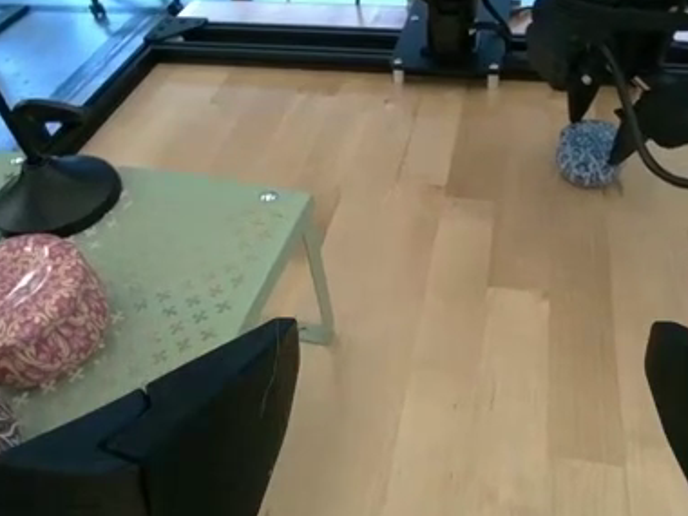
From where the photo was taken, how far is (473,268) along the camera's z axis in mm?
466

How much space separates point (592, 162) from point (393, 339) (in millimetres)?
241

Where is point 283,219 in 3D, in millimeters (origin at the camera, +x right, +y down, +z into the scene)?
(-32, -21, 329)

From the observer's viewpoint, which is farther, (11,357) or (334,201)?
(334,201)

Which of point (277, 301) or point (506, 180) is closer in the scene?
point (277, 301)

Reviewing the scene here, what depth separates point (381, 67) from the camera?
26.85 inches

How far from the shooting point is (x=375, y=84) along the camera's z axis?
26.46 inches

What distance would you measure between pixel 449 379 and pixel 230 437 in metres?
0.338

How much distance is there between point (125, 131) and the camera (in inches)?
25.92

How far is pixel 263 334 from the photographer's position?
9.9 cm

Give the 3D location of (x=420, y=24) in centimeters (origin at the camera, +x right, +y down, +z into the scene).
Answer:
(9.5, -28.7, 70.5)

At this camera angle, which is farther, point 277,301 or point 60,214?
point 277,301

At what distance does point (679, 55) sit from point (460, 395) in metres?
0.496

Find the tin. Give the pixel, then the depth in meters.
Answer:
(587, 152), 0.495 meters

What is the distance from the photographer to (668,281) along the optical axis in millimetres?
432

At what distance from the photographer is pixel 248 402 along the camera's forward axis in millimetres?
87

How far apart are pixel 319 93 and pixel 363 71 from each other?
64 mm

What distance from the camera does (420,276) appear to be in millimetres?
468
